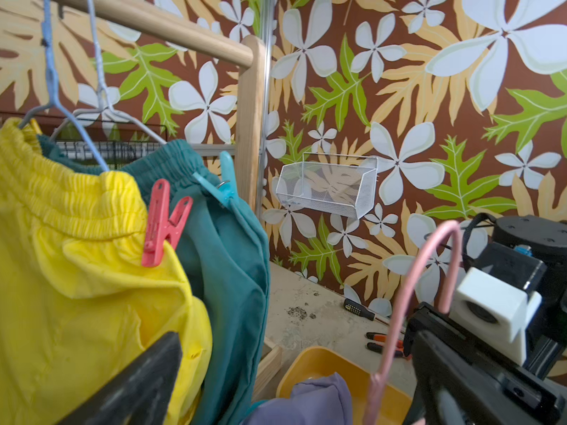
Query: Camera-to-pixel column 377, row 67 range?
Result: ~0.619 metres
Query: Compute the depth of pixel column 516, row 64 in camera coordinates.
Result: ~0.457 metres
Query: Would pixel column 539, row 342 be more than 0.1 metres from the camera in this shot?
Result: yes
Query: Report the point-to-point distance between pixel column 20, row 307 and pixel column 22, row 106.
Result: ~0.358 metres
Query: Need depth of pixel column 551, row 196 from the camera.
Result: ~0.462 metres
